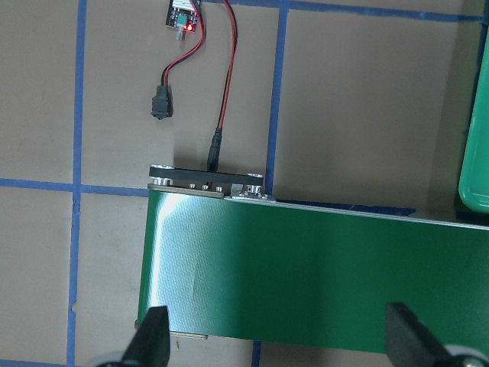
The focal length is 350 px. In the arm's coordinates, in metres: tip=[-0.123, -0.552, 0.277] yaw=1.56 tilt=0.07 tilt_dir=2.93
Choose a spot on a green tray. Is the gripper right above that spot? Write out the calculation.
Green tray: pixel (474, 179)
Spot straight below the gripper: (257, 230)
Error right in the image: about 0.270 m
Error up in the image: about 0.046 m
Image right, in the arm's axes = (cos(yaw), sin(yaw)) = (cos(1.56), sin(1.56)) = (0.011, 1.000)
Image up, in the arm's axes = (-sin(yaw), cos(yaw)) = (-1.000, 0.011)
Move = error right * image right + error up * image up = 0.270 * (0.011, 1.000) + 0.046 * (-1.000, 0.011) = (-0.043, 0.271) m
New position = tip + move = (-0.123, -0.552) + (-0.043, 0.271) = (-0.166, -0.281) m
Length of the move = sqrt((-0.043)^2 + 0.271^2) = 0.274 m
Lined up (within 0.02 m)? 0.274 >= 0.02, so no
